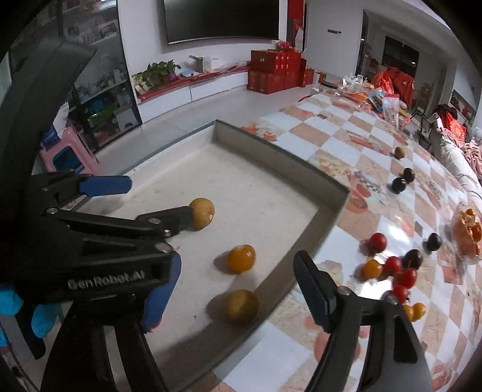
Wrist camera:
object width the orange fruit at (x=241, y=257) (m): 0.023
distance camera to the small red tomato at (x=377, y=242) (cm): 14.9
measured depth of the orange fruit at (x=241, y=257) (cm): 13.7
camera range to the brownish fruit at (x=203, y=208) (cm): 16.2
